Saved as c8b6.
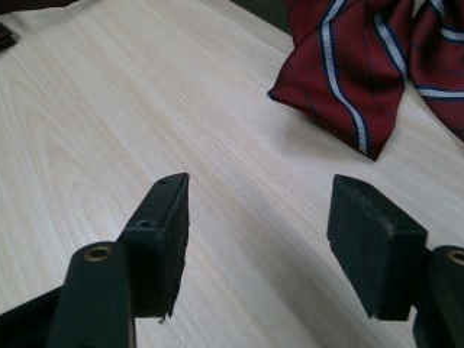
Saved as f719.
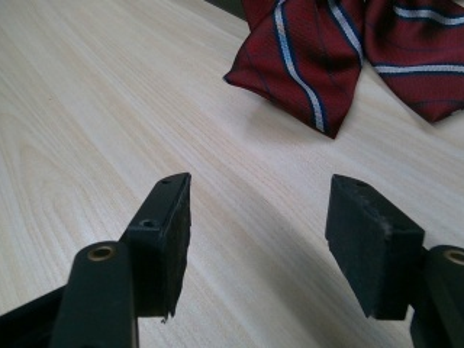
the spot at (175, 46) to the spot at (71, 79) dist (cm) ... 7.7
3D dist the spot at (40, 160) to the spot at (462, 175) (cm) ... 22.6
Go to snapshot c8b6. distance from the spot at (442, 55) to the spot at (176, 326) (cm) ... 18.7
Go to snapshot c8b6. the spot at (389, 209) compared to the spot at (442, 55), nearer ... spot at (389, 209)
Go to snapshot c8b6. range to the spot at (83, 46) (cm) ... 23.6
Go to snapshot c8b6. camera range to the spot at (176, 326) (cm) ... 14.1
